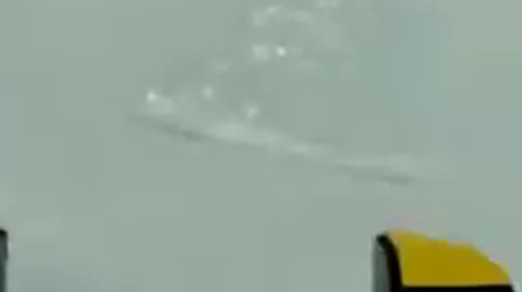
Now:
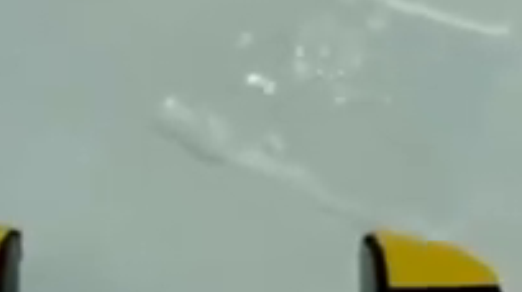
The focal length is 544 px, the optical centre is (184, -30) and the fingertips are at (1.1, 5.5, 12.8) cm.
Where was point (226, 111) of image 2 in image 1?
[198, 96]
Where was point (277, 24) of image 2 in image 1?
[231, 17]
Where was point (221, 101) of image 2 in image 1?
[191, 88]
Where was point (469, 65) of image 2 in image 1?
[415, 26]
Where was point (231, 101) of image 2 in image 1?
[200, 87]
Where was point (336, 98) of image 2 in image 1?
[297, 71]
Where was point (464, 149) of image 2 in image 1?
[421, 95]
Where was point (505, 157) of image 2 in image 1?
[461, 96]
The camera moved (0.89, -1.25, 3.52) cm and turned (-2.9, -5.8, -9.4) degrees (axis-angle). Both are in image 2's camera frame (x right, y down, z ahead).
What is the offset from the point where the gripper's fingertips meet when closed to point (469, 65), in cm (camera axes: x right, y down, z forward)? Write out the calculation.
In image 1: (415, 26)
Lens distortion: too large to triangulate
Estimated depth ≈ 31.9 cm
Right of the camera ≈ 18.7 cm
Down from the camera ≈ 6.2 cm
Offset = (right, down, depth) - fingertips = (18.7, 6.2, 31.9) - (1.1, 5.5, 12.8) = (17.6, 0.7, 19.1) cm
Between the fingers? no
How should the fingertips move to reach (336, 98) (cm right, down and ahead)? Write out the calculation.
In image 1: (297, 71)
Lens distortion: too large to triangulate
Estimated depth ≈ 30.3 cm
Right of the camera ≈ 8.9 cm
Down from the camera ≈ 7.5 cm
Offset = (right, down, depth) - fingertips = (8.9, 7.5, 30.3) - (1.1, 5.5, 12.8) = (7.8, 2.0, 17.5) cm
Between the fingers? no
